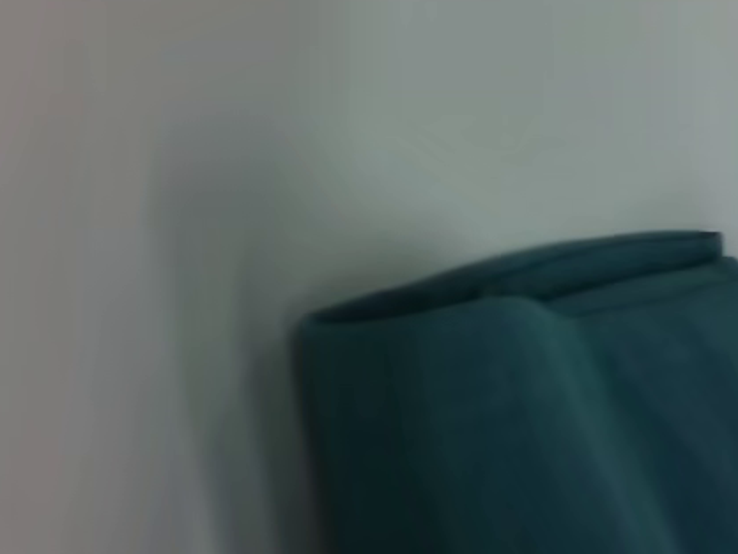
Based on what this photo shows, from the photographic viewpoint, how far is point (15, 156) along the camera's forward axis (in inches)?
6.65

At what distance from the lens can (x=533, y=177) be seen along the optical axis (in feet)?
0.995

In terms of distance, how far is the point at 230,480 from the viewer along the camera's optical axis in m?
0.198

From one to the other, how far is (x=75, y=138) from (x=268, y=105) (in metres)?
0.049

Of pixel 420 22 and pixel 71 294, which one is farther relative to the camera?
pixel 420 22

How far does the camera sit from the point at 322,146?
22.8cm

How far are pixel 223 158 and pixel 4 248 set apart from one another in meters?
0.052

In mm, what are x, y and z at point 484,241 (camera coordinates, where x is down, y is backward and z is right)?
(-9, -276, 29)

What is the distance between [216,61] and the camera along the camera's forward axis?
0.676 feet

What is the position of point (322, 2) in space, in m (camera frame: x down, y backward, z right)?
(-0.059, -0.234, -0.010)

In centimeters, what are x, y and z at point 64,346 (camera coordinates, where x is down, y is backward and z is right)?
(1.1, -17.2, -4.8)

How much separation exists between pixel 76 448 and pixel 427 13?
5.81 inches

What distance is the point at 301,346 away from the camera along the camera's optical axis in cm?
21.4

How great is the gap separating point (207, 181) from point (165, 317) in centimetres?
2.8

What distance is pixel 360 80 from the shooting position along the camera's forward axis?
0.794ft

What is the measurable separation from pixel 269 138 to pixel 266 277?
0.091 ft

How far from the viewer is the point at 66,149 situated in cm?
17.6

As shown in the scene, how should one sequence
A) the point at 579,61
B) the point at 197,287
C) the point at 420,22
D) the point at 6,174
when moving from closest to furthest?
the point at 6,174 < the point at 197,287 < the point at 420,22 < the point at 579,61

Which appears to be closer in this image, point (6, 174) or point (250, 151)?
point (6, 174)

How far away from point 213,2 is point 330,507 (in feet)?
0.337

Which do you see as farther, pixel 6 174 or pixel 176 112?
pixel 176 112

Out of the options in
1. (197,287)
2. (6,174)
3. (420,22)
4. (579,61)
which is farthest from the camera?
(579,61)

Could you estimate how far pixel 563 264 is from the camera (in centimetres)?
30.1
